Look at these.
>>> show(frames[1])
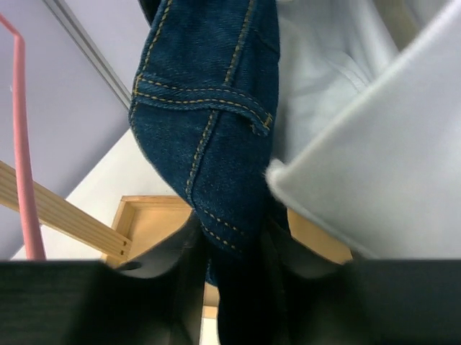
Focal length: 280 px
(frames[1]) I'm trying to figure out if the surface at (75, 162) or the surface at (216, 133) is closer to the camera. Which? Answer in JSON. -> {"estimate": "surface at (216, 133)"}
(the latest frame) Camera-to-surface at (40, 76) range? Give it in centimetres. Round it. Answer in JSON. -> {"estimate_cm": 64}
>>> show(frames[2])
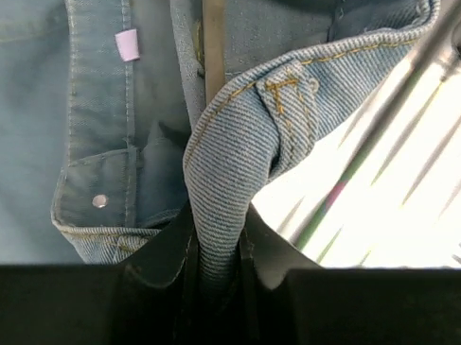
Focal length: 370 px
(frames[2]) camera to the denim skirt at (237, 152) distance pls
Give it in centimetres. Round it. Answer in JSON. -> {"estimate_cm": 9}
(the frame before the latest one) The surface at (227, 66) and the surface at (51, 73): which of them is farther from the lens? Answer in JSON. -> {"estimate": "surface at (51, 73)"}
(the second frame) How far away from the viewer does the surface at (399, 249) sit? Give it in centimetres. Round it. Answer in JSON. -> {"estimate_cm": 30}
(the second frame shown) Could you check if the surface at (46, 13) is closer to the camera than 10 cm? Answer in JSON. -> {"estimate": false}
